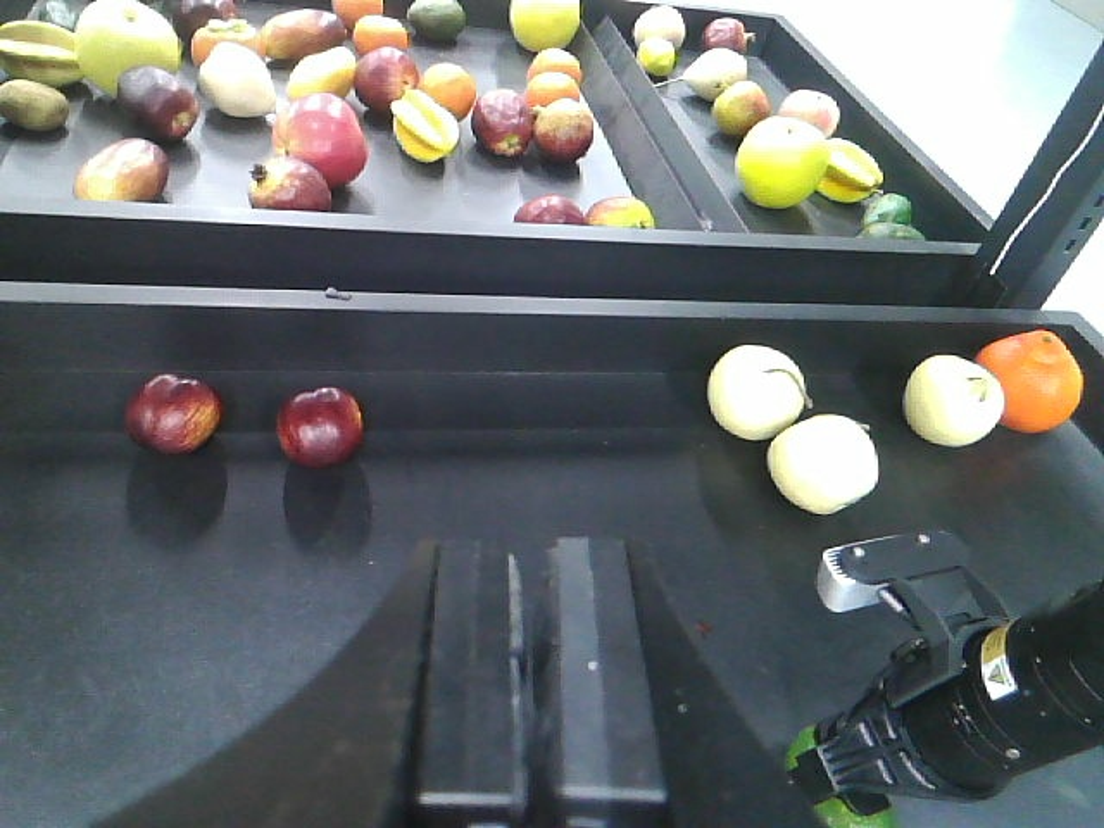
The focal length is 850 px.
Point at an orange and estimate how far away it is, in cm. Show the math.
Location: (1032, 363)
Edge pixels: (1016, 336), (1053, 426)
Size in the image = √((1053 − 1016)² + (426 − 336)²) = 97 px
True size ≈ 8.9 cm
Depth = focal length × true size / size in the image = 850 × 8.9 / 97 = 78.0 cm
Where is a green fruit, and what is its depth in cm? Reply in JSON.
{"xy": [890, 206], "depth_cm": 101.1}
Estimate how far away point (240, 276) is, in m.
0.769
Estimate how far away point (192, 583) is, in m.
0.556
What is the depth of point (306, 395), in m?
0.626
